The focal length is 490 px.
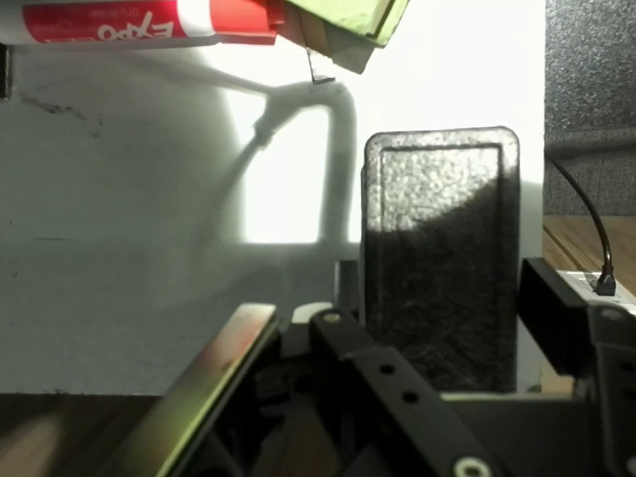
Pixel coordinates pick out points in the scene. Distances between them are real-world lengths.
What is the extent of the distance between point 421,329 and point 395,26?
0.115 m

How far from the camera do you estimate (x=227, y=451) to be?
86 mm

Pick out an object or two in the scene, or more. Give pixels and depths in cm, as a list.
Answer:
- eraser (442, 218): 17.1 cm
- white tabletop (121, 297): 22.1 cm

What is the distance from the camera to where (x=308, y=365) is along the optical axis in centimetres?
11.8

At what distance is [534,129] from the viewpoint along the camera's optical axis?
18.6 centimetres

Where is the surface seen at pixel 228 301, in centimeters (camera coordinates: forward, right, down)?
(21.2, -3.8, 2.7)

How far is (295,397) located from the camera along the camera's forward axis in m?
0.120

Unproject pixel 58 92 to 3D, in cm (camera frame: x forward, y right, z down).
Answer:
(21.8, -11.0, -6.3)

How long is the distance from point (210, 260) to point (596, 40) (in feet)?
0.653

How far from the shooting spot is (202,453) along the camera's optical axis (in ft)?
0.272

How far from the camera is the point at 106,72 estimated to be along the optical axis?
21.3 centimetres

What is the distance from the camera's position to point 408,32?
18.9 centimetres

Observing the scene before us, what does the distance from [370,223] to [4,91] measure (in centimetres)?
17.0

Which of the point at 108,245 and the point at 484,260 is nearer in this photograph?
the point at 484,260

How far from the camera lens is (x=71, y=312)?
0.737 feet

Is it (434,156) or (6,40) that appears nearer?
(434,156)

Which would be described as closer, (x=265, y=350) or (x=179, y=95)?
(x=265, y=350)

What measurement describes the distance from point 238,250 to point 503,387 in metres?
0.119
